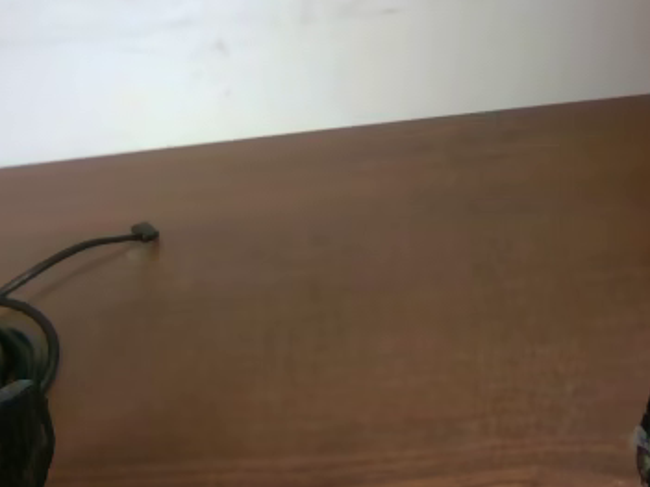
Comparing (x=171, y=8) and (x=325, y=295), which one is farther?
(x=171, y=8)

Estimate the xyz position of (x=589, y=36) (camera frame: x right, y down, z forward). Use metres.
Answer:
(0.263, -0.206, 0.575)

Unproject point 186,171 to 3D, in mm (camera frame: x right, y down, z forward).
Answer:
(-133, -70, 580)

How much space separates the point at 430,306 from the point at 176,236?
0.217 m

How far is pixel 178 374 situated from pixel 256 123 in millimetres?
331

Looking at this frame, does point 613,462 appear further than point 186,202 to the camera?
No

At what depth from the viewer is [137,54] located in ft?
1.892

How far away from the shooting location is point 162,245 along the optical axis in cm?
47.5

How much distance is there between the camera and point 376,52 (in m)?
0.580

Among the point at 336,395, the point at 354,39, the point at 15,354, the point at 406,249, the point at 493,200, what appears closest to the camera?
the point at 336,395

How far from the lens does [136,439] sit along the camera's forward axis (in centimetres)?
31.9

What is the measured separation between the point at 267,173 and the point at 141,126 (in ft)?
0.517

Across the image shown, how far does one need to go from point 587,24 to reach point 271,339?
44.6 centimetres

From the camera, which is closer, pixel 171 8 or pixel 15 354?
pixel 15 354

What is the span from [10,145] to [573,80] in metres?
0.584

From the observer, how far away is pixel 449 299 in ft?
1.247

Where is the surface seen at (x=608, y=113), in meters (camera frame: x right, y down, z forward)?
(0.282, -0.129, 0.580)

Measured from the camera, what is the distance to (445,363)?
0.334 m

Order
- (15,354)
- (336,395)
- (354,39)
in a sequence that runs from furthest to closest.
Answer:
(354,39) > (15,354) > (336,395)

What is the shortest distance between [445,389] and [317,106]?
369mm

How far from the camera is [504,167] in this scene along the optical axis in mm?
513

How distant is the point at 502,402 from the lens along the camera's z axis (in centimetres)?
30.7

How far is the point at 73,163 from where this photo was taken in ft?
2.061
